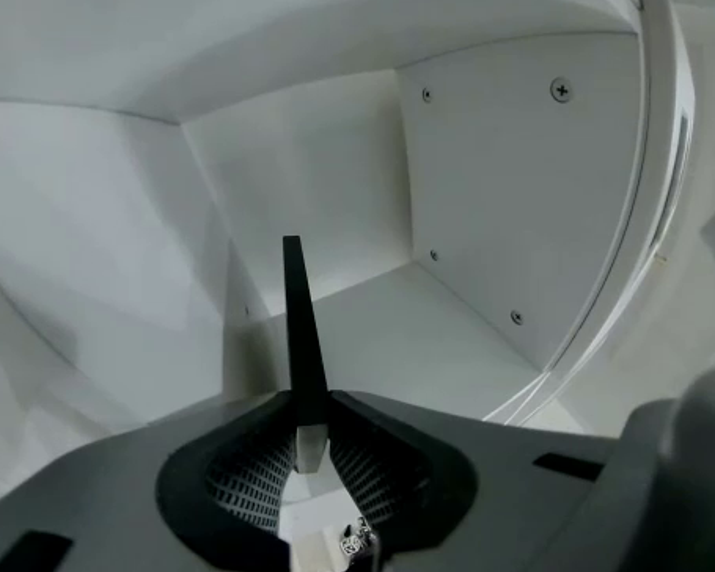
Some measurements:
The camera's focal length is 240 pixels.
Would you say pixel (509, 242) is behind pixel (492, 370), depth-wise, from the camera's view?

no

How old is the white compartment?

I can't tell its age from the photo.

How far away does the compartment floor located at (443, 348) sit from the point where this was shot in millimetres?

233 mm

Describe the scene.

A gripper with black, textured fingers reaches toward an empty white compartment, seen through a wide-angle lens. The compartment's right wall has several visible screws. Soft shadows fall across the pale panels, and a small patterned item is partly visible near the bottom, between the fingers.

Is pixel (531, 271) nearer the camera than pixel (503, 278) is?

yes

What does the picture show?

It shows a black-fingered gripper in front of an empty white compartment with screws in its right wall.

